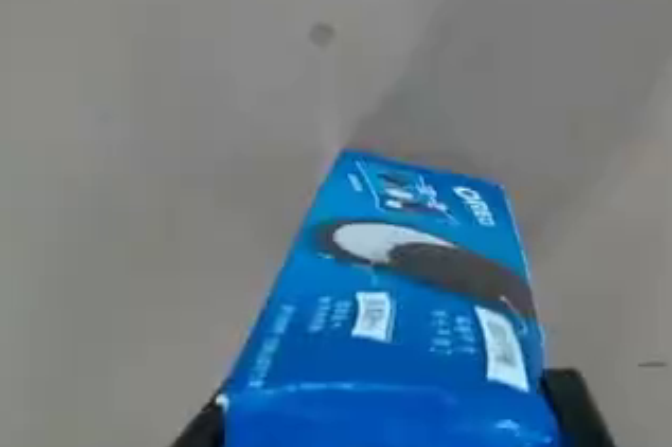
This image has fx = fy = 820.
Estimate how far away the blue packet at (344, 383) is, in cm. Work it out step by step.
Real size: about 4.9 cm
Opposite edges: (225, 383), (539, 383)
Size in the image = 539 - 225 = 314 px
Distance from the camera = focal length * real size / size in the image = 820 * 4.9 / 314 = 12.8 cm
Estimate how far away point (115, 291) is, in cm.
30.1
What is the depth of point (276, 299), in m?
0.152
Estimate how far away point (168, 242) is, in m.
0.300
